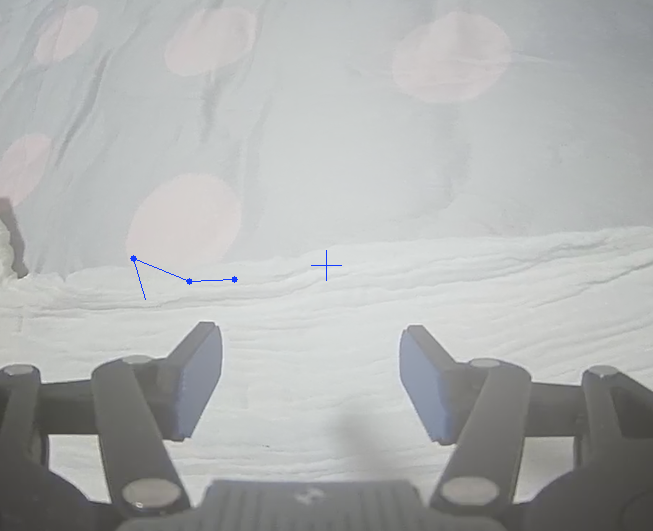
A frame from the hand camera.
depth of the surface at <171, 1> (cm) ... 39
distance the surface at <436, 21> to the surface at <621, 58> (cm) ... 12
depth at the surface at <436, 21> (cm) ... 30
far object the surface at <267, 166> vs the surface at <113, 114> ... surface at <113, 114>
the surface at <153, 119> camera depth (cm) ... 34
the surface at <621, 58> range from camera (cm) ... 26
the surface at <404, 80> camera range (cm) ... 29
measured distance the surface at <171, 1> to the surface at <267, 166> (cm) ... 20
